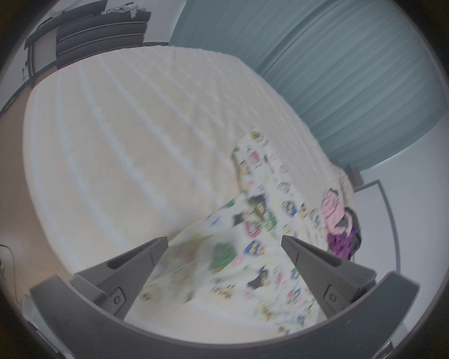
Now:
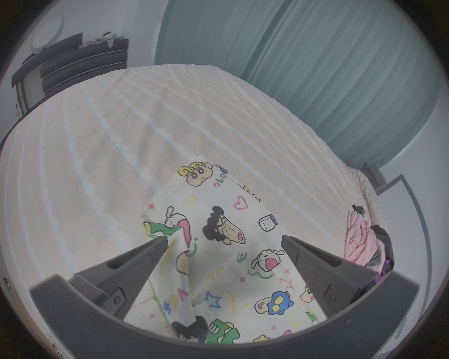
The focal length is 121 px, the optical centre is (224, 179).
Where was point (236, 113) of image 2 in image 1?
[261, 107]
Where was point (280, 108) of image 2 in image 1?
[286, 106]
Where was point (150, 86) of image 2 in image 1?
[204, 72]
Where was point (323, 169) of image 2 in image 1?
[311, 157]
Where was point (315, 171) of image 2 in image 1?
[306, 157]
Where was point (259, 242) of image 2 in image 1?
[279, 178]
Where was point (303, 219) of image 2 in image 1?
[297, 178]
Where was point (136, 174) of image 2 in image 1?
[226, 133]
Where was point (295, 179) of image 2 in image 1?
[293, 157]
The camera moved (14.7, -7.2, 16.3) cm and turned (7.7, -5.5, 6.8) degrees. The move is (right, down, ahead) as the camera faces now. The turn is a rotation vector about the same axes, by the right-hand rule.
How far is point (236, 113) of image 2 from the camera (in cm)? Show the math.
In image 1: (261, 107)
Lens distortion: too large to triangulate
Estimated depth ≈ 36.0 cm
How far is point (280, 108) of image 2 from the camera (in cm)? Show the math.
In image 1: (286, 106)
Lens distortion: too large to triangulate
Estimated depth ≈ 68.7 cm
